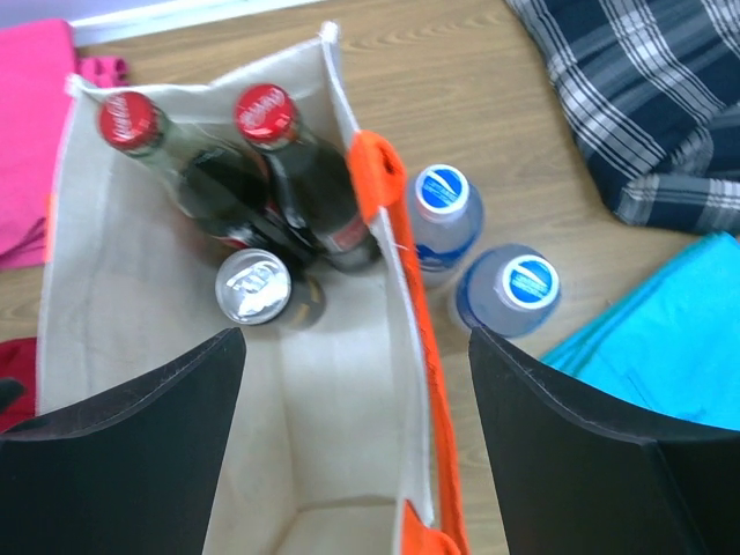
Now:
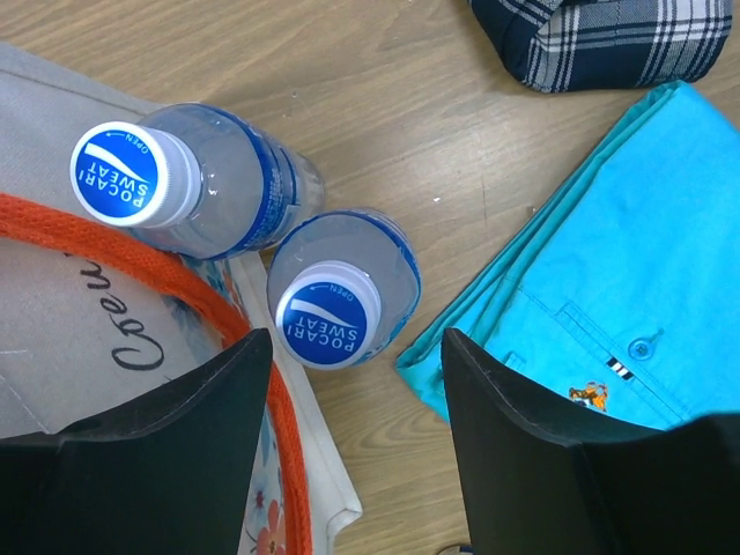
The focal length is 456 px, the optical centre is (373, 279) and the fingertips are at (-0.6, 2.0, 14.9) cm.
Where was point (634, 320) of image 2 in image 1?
[682, 398]
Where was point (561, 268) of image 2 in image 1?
[629, 343]
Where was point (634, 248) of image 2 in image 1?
[686, 340]
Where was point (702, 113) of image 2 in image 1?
[739, 255]
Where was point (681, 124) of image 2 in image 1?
[724, 259]
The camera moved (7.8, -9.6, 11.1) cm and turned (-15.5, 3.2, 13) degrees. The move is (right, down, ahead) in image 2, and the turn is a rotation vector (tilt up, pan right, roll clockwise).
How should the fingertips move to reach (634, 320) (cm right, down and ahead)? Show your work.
Match in image 1: (682, 398)
Lens distortion: small
Corrected for the turn = (682, 398) rotated by (15.5, -3.2, -13) degrees = (647, 205)
Parallax in y = 205 - 320 = -115 px
Pixels from centre = 205 - 279 = -74 px
Depth = (focal length * move down - pixels from centre * move ahead) / parallax = (456 * (-9.6) - (-74) * 11.1) / (-115) = (-4377.6 - (-821.4)) / (-115) = -3556.2 / (-115) = 30.9 cm
Right of the camera: about 17.9 cm
Down from the camera: about 2.8 cm
Offset = (right, down, depth) - fingertips = (17.9, 2.8, 30.9) - (-0.6, 2.0, 14.9) = (18.5, 0.8, 16.0) cm
Between the fingers? no
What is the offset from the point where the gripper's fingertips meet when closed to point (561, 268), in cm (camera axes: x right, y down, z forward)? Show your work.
Match in image 1: (629, 343)
Lens distortion: small
Corrected for the turn = (629, 343) rotated by (15.5, -3.2, -13) degrees = (594, 164)
Parallax in y = 164 - 268 = -104 px
Pixels from centre = 164 - 279 = -115 px
Depth = (focal length * move down - pixels from centre * move ahead) / parallax = (456 * (-9.6) - (-115) * 11.1) / (-104) = (-4377.6 - (-1276.5)) / (-104) = -3101.1 / (-104) = 29.8 cm
Right of the camera = (x - centre x) * depth / focal length = (561 - 373) * 29.8 / 456 = 12.3 cm
Down from the camera = (y - centre y) * depth / focal length = (268 - 279) * 29.8 / 456 = -0.7 cm
Offset = (right, down, depth) - fingertips = (12.3, -0.7, 29.8) - (-0.6, 2.0, 14.9) = (12.9, -2.7, 14.9) cm
Between the fingers? no
